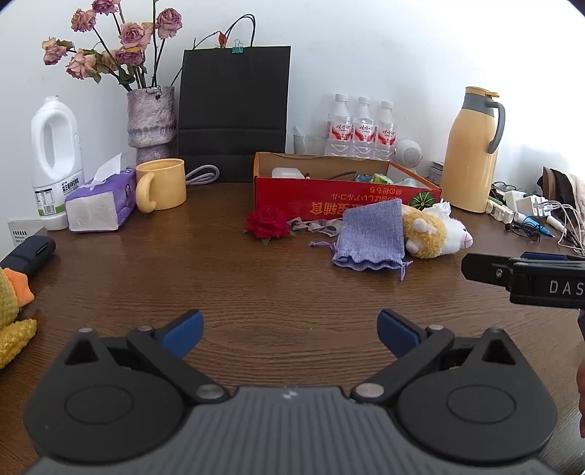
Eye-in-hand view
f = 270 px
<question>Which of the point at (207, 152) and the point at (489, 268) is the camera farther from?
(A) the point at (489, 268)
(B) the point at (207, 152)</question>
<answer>(B)</answer>
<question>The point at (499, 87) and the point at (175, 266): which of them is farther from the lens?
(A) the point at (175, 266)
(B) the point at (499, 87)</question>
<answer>(B)</answer>
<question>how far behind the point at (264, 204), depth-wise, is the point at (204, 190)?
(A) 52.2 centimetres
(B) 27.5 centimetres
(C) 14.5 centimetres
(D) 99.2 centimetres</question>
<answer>(C)</answer>
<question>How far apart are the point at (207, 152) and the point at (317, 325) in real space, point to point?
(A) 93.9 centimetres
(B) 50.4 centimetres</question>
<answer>(B)</answer>
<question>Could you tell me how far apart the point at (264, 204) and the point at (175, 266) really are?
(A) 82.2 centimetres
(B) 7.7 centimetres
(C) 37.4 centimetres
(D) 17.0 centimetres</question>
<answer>(D)</answer>
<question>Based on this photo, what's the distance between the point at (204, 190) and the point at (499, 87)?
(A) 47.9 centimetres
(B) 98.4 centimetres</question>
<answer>(B)</answer>
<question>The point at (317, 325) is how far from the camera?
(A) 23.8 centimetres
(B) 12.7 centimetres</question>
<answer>(A)</answer>
